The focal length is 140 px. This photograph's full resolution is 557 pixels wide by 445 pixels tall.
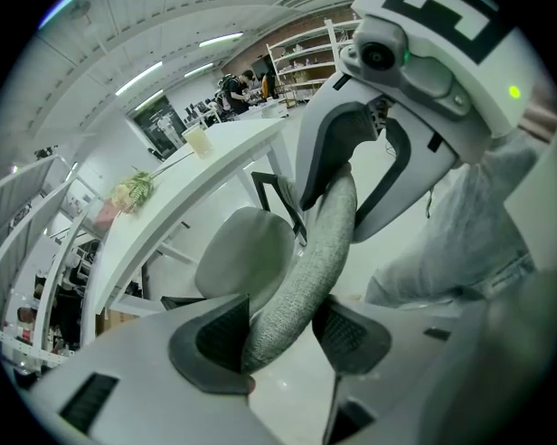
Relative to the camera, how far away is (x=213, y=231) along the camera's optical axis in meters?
1.282

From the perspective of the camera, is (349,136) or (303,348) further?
(303,348)

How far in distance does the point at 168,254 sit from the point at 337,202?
1.082 m

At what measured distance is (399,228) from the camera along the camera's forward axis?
31.54 inches

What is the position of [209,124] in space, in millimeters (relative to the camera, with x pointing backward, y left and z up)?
(-3729, 2315, 3312)

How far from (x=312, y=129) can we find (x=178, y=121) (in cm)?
728.8

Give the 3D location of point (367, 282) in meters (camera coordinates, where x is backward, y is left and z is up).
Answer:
(-0.705, -0.545, -0.367)

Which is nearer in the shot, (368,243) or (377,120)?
(377,120)

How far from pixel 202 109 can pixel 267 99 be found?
241.3 cm

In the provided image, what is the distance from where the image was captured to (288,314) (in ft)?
0.259

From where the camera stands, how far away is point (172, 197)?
250 mm

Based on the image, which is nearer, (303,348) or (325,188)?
(325,188)

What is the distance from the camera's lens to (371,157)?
1.243 meters

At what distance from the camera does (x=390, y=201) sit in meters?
0.076

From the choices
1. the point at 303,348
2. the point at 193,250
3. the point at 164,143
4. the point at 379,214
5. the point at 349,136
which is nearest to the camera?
the point at 379,214

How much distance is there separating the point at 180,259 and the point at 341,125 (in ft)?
3.791

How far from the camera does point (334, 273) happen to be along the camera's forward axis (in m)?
0.093

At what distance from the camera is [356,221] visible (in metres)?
0.099

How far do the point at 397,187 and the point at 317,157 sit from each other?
0.200ft

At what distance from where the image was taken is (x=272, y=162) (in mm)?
433

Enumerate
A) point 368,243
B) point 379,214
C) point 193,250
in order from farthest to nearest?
point 193,250 > point 368,243 > point 379,214

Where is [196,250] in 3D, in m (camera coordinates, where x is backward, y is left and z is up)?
(-1.200, 0.800, -0.277)

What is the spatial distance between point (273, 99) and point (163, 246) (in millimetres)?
3379
